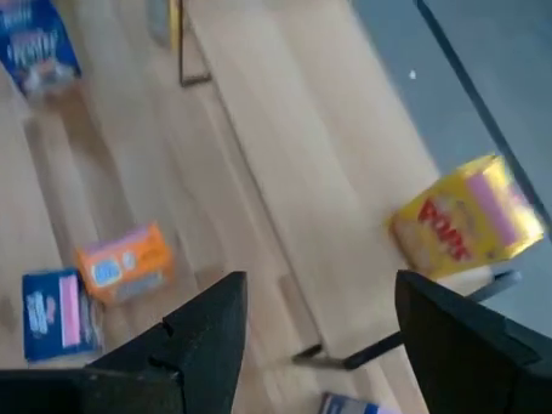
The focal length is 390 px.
Question: Tell me if the yellow cereal box at (468, 225) would slide into a 100 millimeters opening without touching the sides. Yes or no?
Answer: Yes

